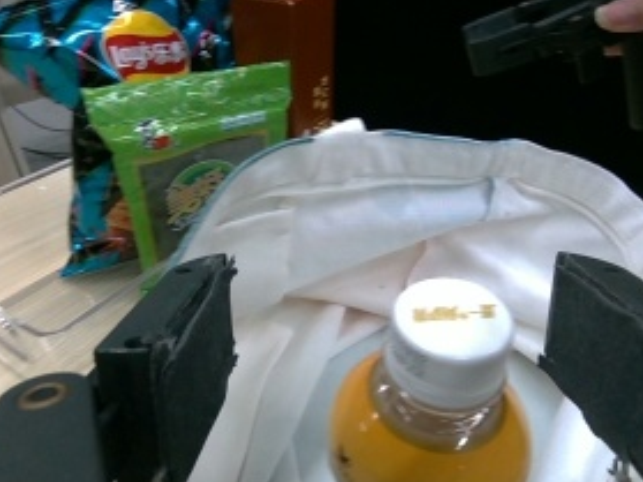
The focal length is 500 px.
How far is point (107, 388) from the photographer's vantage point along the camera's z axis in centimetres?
7.0

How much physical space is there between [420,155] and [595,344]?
210mm

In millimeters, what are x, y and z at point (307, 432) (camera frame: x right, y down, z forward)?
(-7, 107, 278)

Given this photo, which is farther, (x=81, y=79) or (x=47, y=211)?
(x=47, y=211)

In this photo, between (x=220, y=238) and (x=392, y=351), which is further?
(x=220, y=238)

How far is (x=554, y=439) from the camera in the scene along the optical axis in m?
0.27

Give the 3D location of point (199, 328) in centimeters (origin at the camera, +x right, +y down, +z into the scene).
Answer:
(-2.0, 1.4, 8.3)

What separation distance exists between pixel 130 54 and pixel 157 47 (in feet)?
0.07

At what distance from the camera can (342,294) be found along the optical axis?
1.069 feet

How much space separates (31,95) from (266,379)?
1601 millimetres

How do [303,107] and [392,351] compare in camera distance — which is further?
[303,107]

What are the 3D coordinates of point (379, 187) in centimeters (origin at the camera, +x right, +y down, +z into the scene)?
(3.3, -3.0, 28.1)

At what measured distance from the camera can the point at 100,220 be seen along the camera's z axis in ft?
1.18

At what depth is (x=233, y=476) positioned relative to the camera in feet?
0.84

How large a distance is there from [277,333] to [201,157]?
0.12m

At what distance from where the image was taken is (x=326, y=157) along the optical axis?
9.72 inches

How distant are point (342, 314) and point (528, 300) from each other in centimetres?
12.0

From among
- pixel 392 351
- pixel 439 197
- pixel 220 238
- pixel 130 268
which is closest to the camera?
pixel 392 351

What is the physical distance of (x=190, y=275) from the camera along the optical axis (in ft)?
0.31

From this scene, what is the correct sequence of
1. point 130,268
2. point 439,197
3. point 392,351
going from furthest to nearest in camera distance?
point 130,268
point 439,197
point 392,351

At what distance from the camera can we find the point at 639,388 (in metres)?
0.07

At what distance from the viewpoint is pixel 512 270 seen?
32.2cm

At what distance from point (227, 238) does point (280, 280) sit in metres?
0.05
